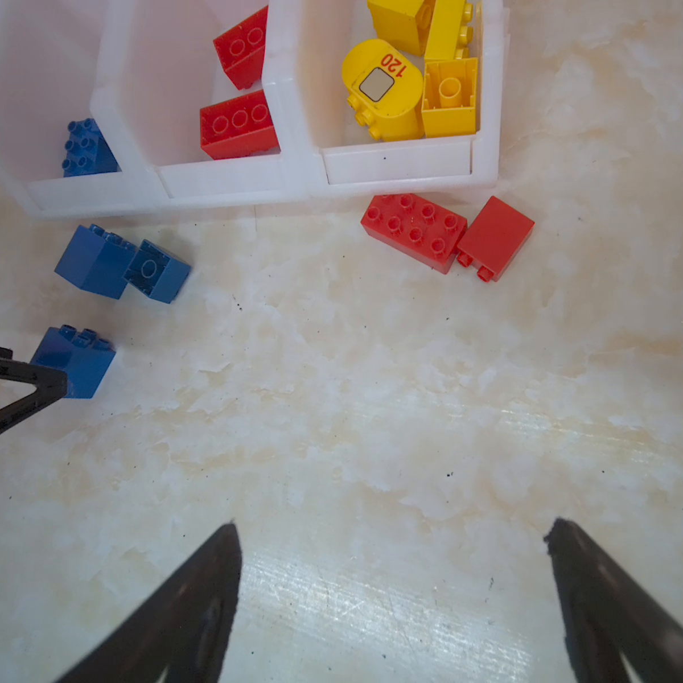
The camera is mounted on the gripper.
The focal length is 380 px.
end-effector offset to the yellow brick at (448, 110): 3.2cm right, 9.7cm up, 19.5cm forward
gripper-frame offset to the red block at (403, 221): 0.6cm right, 3.7cm up, 19.3cm forward
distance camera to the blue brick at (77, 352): 27.5cm
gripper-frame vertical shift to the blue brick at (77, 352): 4.6cm down
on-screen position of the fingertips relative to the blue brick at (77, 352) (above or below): below
